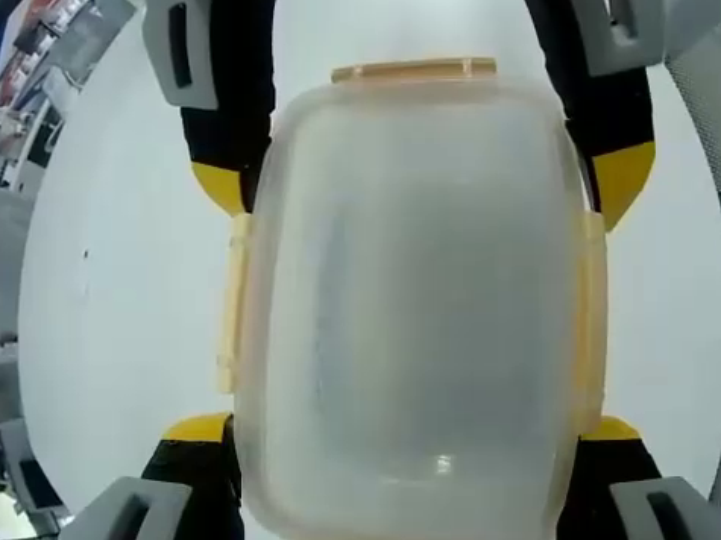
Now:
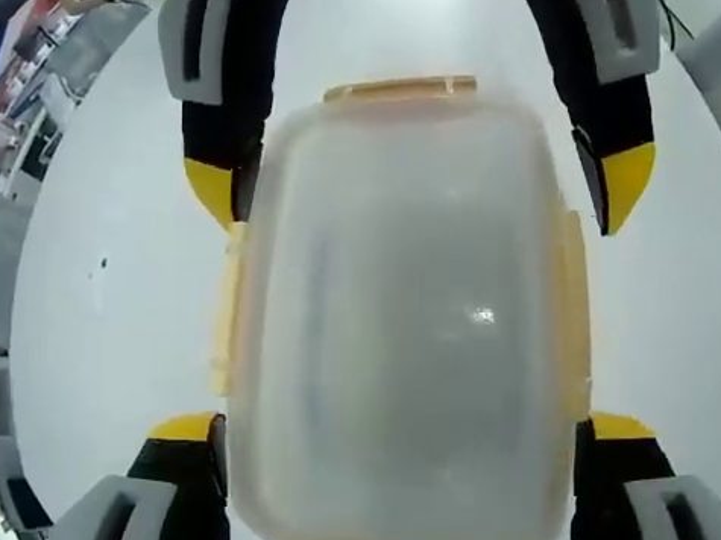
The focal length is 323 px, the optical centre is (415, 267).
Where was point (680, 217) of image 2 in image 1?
hidden
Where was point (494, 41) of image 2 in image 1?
[410, 26]
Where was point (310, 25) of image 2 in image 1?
hidden
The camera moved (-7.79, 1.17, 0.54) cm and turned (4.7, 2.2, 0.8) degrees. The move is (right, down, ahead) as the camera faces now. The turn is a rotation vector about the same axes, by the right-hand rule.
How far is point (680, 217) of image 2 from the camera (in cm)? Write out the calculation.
Match in image 1: hidden, so can't triangulate
Estimated depth ≈ 15.1 cm
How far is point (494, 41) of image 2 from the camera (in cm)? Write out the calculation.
Match in image 1: (410, 26)
Lens distortion: too large to triangulate
Estimated depth ≈ 20.9 cm
